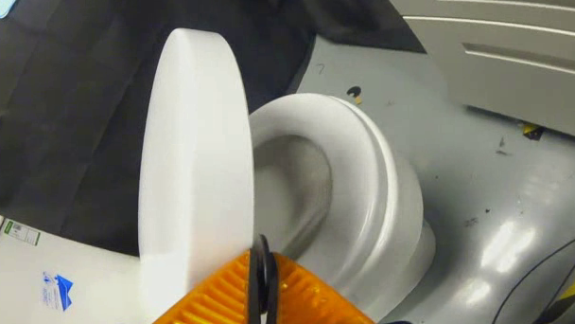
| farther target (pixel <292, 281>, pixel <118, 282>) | Pixel <118, 282> |
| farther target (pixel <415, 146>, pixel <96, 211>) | Pixel <96, 211> |
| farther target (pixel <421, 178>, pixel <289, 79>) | Pixel <289, 79> |
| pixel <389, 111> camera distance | 70.0 cm |
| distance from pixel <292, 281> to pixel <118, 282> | 42.1 cm |
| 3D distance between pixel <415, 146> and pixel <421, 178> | 8.4 cm |
